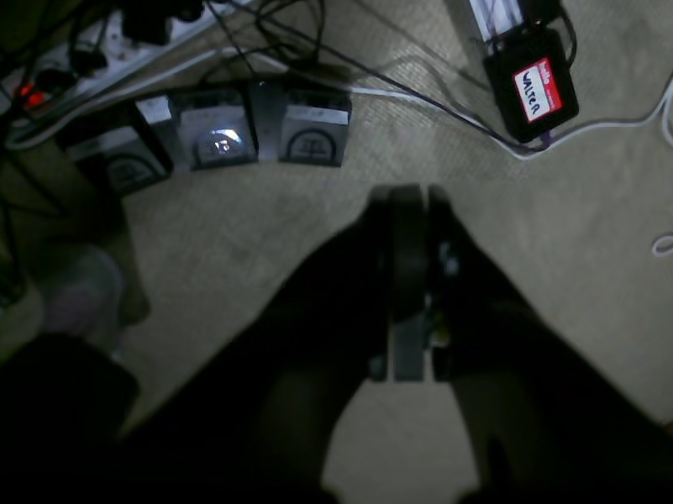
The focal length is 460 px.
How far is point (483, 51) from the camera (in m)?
0.635
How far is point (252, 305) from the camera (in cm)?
78.7
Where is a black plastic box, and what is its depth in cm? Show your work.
Pixel: (532, 84)
Opposite edges: (516, 36), (549, 129)
Span in pixels = sqrt((549 - 516)^2 + (129 - 36)^2) = 99 px
Real span: about 13.5 cm
Distance from the camera = focal length * real span / span in pixels = 460 * 13.5 / 99 = 62.7 cm
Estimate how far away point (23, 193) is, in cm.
61.4
